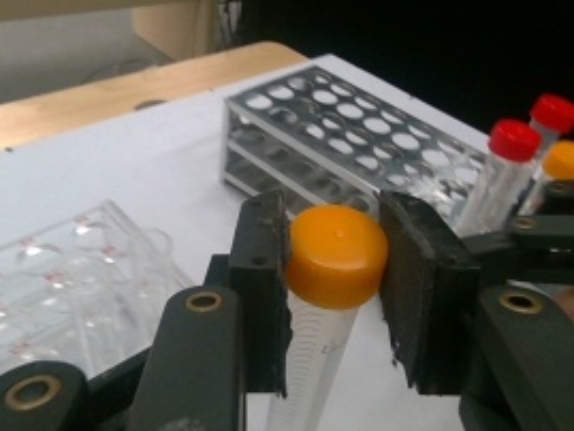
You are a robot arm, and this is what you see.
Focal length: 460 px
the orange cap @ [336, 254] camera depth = 8.9 cm
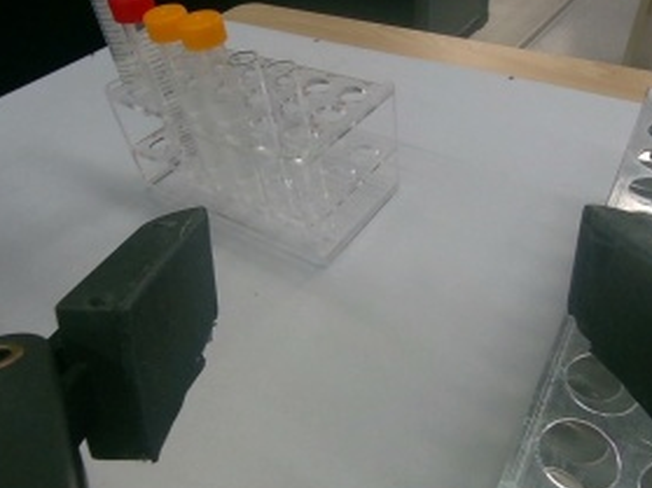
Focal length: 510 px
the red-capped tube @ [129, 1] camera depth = 25.2 cm
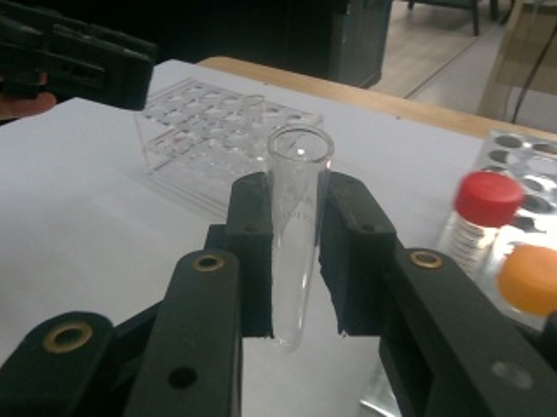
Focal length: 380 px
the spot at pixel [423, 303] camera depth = 6.2 cm
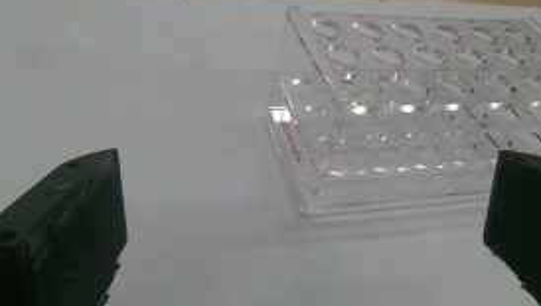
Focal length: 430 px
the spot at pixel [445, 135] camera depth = 21.7 cm
